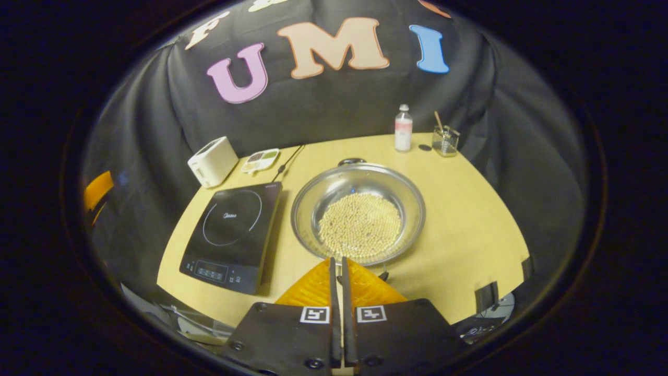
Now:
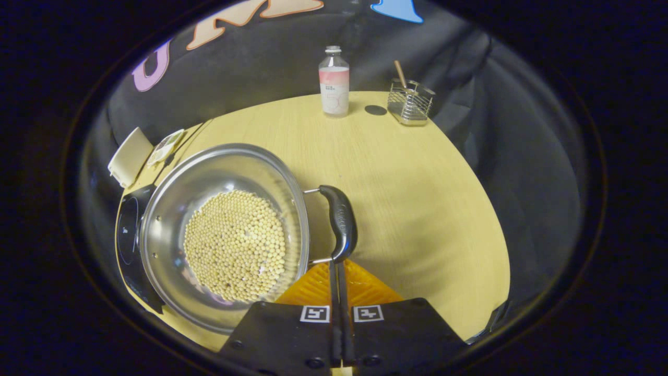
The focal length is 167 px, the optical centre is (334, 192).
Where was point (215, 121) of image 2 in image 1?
[311, 147]
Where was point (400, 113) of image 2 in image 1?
[440, 148]
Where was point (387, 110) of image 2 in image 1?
[432, 148]
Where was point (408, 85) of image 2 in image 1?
[443, 130]
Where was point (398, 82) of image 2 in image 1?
[437, 128]
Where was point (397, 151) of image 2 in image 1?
[442, 171]
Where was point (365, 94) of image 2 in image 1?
[418, 135]
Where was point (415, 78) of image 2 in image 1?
[447, 120]
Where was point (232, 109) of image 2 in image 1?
[322, 140]
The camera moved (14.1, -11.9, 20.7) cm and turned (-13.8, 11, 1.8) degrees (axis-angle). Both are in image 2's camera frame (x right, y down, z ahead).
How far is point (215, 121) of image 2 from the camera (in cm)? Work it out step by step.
Match in image 1: (311, 147)
Lens distortion: too large to triangulate
Depth ≈ 40.1 cm
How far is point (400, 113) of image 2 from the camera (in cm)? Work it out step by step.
Match in image 1: (440, 148)
Lens distortion: too large to triangulate
Depth ≈ 30.9 cm
